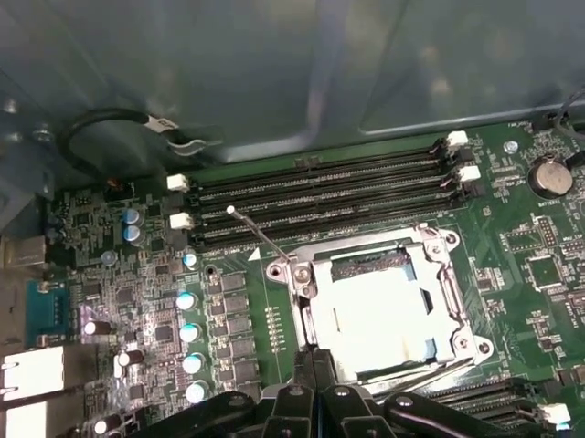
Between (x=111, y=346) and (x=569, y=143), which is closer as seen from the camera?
(x=111, y=346)

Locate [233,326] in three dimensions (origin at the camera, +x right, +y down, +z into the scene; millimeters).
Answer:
(-27, 48, 171)

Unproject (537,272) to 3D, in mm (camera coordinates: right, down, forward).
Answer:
(131, 26, 190)

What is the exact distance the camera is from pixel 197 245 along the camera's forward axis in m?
0.176

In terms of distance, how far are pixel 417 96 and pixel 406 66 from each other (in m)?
0.027

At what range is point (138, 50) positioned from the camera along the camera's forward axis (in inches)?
4.75

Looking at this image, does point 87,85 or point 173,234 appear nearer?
point 87,85

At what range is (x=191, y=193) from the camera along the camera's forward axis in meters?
0.182

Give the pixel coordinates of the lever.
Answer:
(249,222)

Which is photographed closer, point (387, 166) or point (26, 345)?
point (26, 345)

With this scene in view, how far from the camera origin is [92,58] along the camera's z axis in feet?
0.394

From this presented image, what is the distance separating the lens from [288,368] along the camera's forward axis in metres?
0.172

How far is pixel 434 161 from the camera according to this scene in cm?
20.1

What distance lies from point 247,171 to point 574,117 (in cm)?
20.6

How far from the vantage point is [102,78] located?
5.06 inches

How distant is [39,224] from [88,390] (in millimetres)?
86

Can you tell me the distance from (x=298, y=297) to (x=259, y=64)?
107mm

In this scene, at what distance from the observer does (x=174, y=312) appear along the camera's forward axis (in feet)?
0.584
